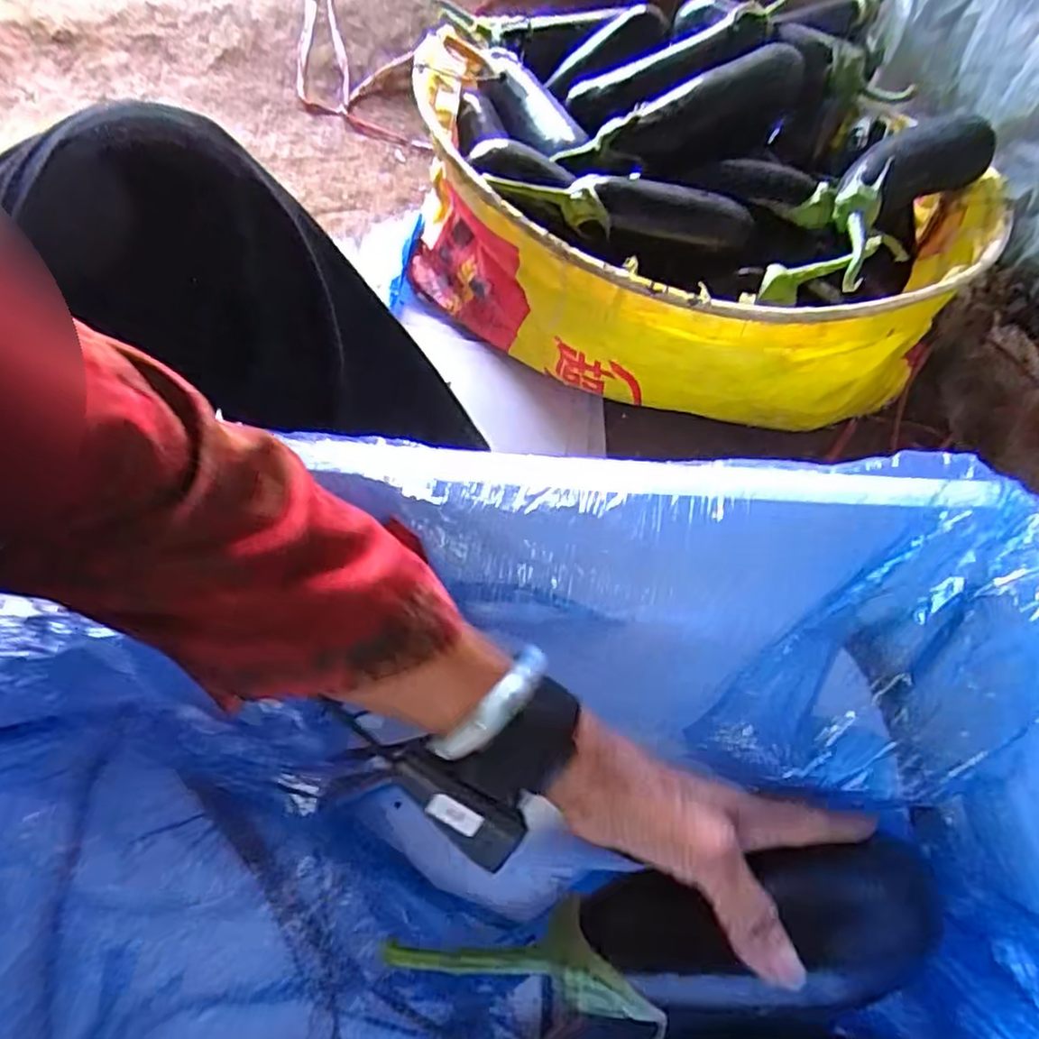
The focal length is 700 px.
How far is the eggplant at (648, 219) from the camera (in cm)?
66.7
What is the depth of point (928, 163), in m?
0.66
